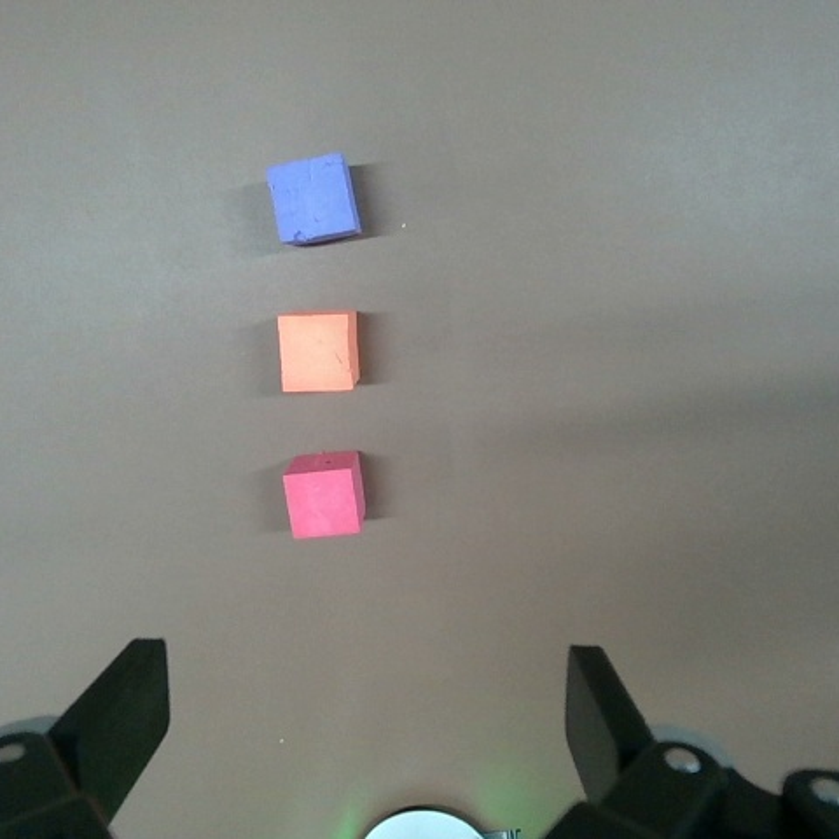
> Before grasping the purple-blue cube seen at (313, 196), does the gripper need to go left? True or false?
True.
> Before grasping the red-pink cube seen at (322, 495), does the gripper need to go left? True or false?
True.
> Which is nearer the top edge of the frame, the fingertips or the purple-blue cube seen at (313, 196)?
The purple-blue cube seen at (313, 196).
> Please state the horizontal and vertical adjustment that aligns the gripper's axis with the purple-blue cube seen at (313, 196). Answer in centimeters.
Left: 6.7 cm; up: 21.0 cm.
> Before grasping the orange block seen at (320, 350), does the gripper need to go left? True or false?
True.
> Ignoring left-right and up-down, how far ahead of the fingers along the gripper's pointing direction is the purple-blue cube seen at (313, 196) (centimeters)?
38.8 cm.
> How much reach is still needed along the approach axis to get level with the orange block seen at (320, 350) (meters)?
0.402 m.
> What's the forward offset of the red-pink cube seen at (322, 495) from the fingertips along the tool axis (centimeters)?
42.2 cm.
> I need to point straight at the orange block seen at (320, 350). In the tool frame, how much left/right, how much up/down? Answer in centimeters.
Left: 6.5 cm; up: 9.0 cm.
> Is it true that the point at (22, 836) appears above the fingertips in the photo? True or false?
False.
